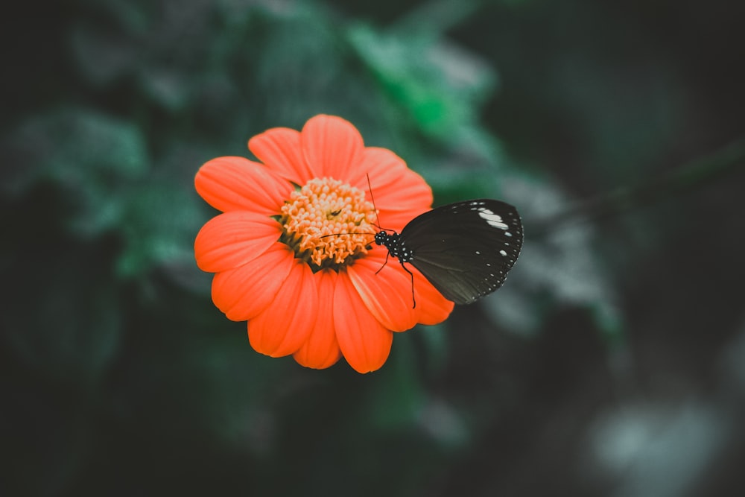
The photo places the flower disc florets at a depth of 22.4 cm.
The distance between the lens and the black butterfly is 22.7 cm.
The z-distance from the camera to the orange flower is 22.3 cm.
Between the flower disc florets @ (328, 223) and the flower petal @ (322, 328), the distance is 2.9 cm.
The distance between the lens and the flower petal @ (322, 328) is 21.0 cm.
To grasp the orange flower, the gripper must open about 6.6 cm.
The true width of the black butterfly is 3.4 cm.
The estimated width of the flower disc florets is 2.4 cm.
